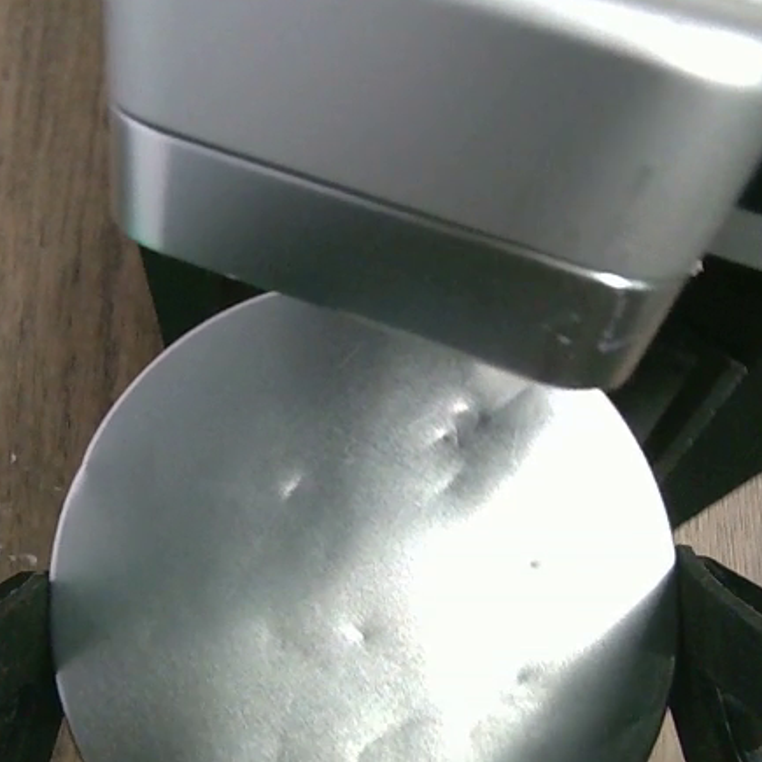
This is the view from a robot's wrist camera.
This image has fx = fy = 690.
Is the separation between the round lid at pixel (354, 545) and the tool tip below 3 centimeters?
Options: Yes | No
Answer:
Yes
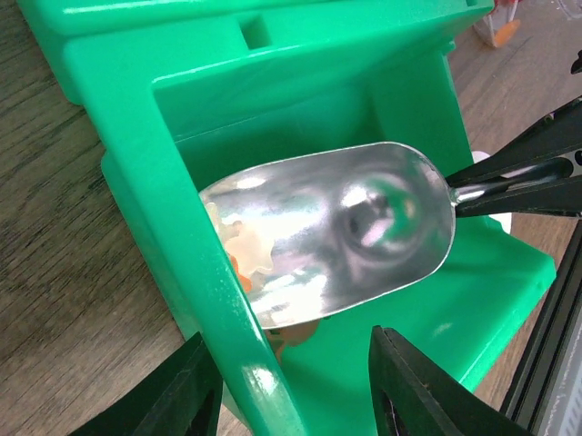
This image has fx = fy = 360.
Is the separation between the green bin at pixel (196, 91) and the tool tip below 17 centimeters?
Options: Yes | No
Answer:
Yes
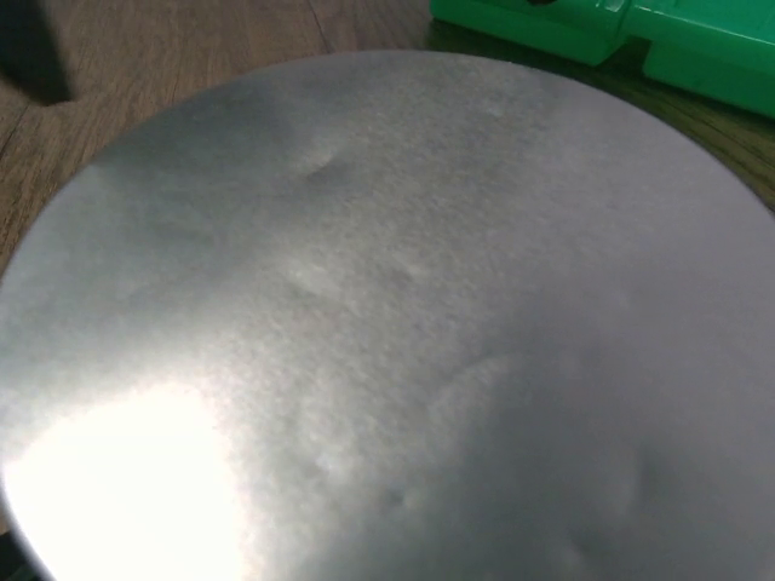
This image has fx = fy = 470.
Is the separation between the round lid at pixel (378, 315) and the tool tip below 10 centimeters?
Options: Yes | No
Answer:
Yes
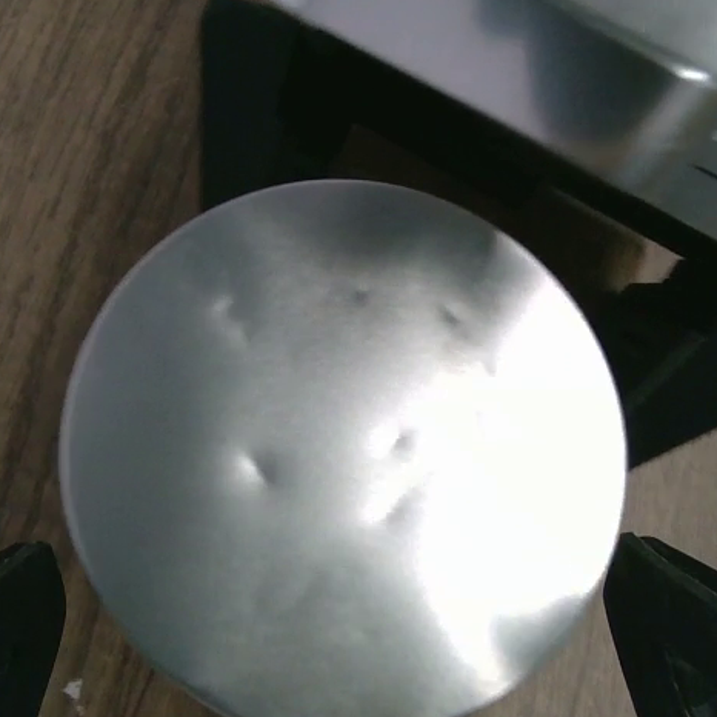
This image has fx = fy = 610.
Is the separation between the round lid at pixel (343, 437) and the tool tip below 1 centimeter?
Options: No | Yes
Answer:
No
